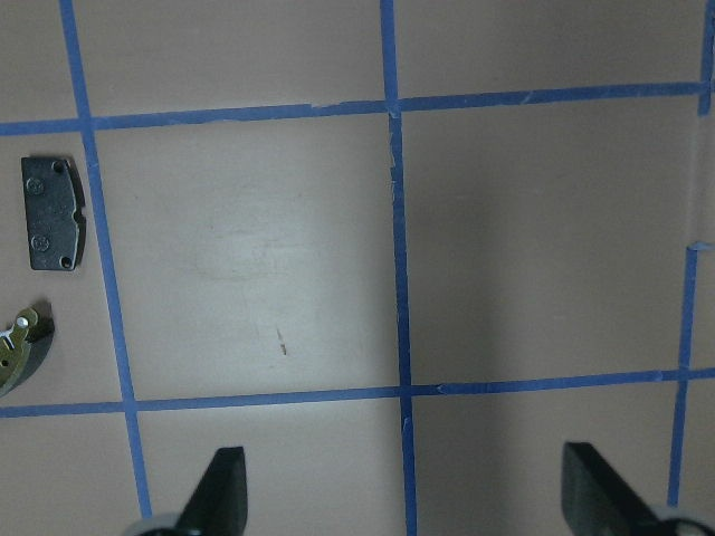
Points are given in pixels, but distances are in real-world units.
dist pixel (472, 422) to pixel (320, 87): 12 in.
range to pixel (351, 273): 17 in.
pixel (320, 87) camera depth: 16 in.
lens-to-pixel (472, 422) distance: 18 in.
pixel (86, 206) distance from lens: 16 in.
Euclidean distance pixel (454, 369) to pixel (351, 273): 5 in.
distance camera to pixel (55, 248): 16 in.
